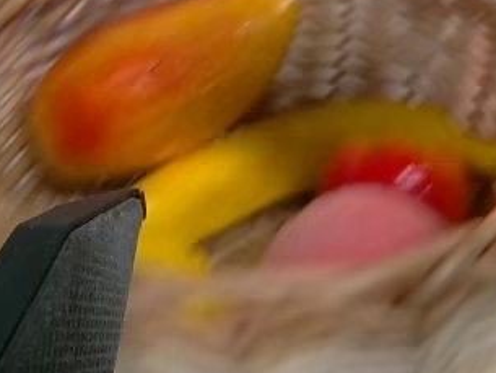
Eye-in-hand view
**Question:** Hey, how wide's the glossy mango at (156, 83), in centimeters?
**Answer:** 5.6cm

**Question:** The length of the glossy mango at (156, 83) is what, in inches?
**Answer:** 4.2in

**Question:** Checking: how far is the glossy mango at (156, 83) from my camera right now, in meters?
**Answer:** 0.241m

